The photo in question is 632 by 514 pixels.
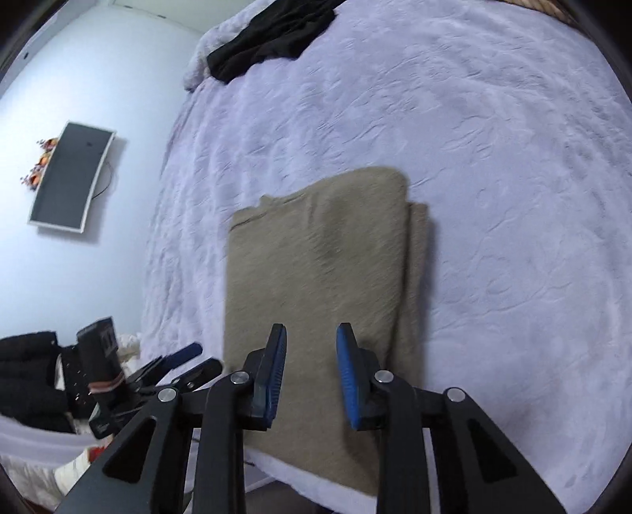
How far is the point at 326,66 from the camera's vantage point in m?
0.282

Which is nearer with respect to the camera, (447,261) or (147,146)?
(447,261)

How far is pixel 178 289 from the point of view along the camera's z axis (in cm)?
46.5

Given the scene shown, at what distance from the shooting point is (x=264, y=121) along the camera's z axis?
1.150 ft

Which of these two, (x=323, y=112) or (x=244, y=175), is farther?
(x=244, y=175)

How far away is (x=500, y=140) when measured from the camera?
0.454 ft

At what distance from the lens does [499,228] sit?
14.2 centimetres

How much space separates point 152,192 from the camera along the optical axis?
126.9cm

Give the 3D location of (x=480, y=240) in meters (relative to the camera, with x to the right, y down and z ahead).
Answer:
(0.130, -0.023, 0.152)

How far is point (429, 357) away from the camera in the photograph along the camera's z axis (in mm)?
166

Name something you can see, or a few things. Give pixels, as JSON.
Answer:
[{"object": "screen", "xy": [71, 178]}]

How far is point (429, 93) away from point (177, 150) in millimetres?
796

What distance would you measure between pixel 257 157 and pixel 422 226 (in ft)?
0.917

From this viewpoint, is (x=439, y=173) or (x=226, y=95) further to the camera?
(x=226, y=95)

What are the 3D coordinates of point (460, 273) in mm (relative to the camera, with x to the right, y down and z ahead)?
(114, 2, 160)

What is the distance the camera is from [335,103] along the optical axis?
259mm

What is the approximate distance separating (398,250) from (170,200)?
657 millimetres

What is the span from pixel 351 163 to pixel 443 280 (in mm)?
146
